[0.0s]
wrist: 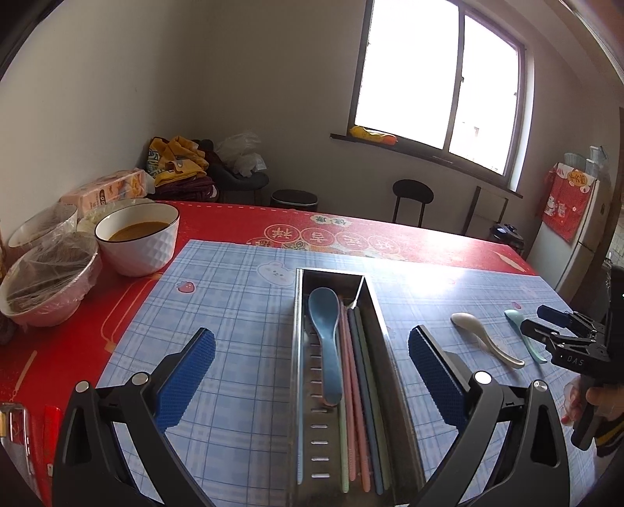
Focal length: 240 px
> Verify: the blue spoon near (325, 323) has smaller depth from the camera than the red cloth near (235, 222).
Yes.
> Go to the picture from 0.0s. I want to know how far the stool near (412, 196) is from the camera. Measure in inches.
47.6 inches.
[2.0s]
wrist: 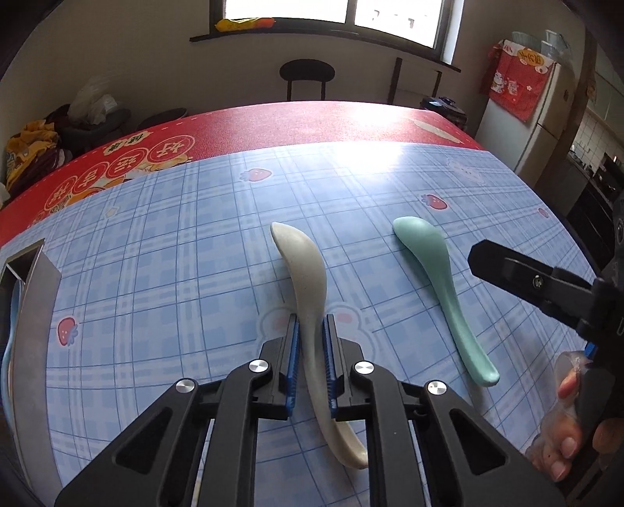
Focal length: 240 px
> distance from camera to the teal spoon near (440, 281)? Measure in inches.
5.7 inches.
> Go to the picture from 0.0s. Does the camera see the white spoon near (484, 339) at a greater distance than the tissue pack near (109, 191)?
No.
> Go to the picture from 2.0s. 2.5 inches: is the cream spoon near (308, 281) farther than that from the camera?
Yes.
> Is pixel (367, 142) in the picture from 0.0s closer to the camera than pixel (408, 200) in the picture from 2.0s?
No.
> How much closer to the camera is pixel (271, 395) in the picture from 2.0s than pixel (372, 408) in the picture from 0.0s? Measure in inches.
4.6 inches.
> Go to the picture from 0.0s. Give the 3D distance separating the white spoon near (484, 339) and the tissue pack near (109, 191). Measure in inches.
32.1 inches.
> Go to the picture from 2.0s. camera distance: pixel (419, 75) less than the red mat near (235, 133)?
No.
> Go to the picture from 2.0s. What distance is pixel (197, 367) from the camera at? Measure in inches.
4.3 inches.
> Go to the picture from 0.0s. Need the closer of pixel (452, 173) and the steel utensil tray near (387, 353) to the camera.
The steel utensil tray near (387, 353).
